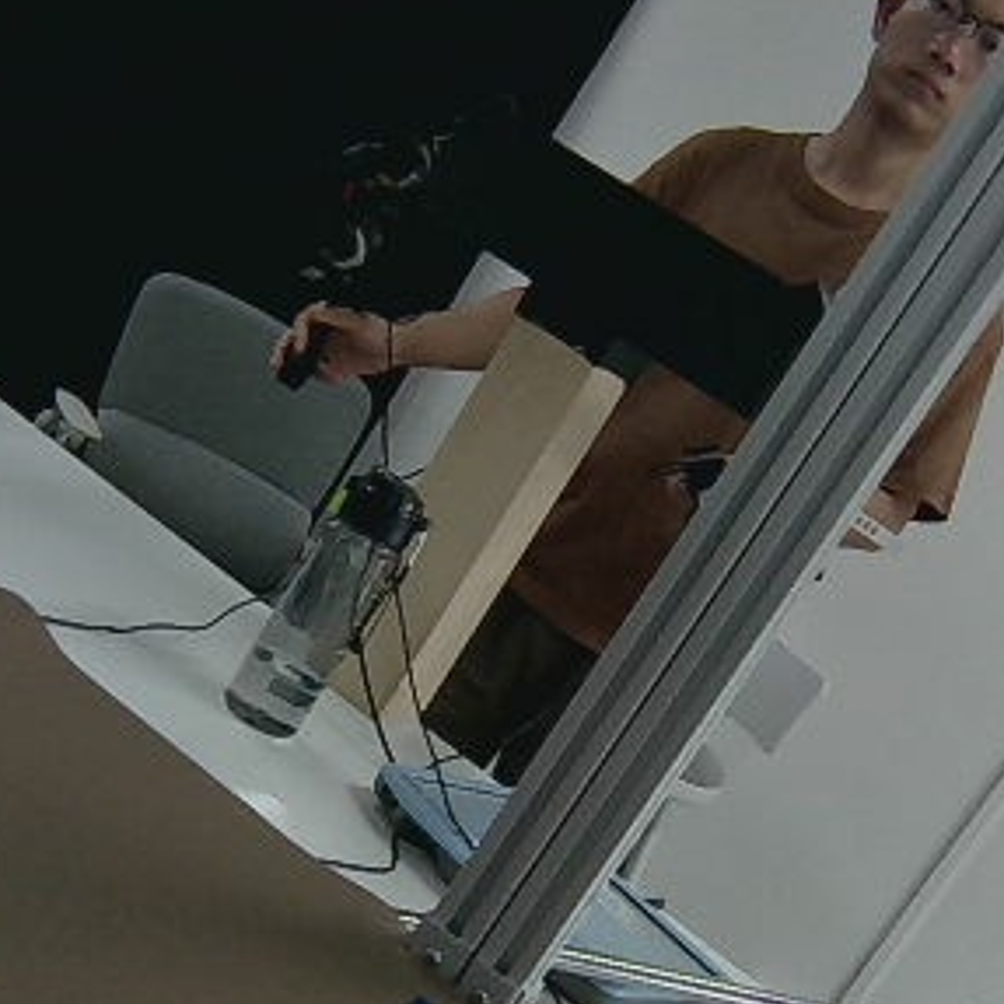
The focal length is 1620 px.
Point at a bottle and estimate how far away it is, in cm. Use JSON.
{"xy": [351, 561], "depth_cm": 131.2}
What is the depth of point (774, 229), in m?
1.946
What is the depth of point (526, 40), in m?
2.822
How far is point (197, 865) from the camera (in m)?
0.790
